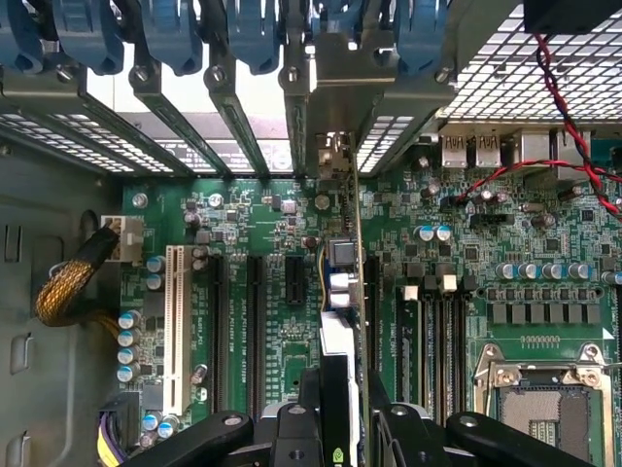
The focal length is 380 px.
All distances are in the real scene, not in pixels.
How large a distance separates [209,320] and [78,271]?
79 mm

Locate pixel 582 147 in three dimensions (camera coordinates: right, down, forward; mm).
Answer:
(75, -25, 104)

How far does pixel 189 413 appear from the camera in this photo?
8.06 inches

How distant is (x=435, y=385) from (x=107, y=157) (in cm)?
20.0

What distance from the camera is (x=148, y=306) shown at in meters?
0.206

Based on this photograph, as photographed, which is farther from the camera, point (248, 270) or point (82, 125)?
point (248, 270)

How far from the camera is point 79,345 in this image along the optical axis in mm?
183

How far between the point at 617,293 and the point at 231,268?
21.5 centimetres

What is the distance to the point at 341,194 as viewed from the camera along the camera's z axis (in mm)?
213

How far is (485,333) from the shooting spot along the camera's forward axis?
8.25 inches

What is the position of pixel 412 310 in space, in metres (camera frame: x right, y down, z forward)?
(0.056, 0.040, 0.209)

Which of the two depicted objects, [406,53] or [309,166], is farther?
[309,166]

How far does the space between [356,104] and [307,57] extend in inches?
0.80

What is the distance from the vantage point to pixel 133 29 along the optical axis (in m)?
0.099

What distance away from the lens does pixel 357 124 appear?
131mm

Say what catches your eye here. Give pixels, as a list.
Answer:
- gpu [339,288]

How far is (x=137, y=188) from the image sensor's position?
211 mm

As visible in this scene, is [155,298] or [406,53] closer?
[406,53]
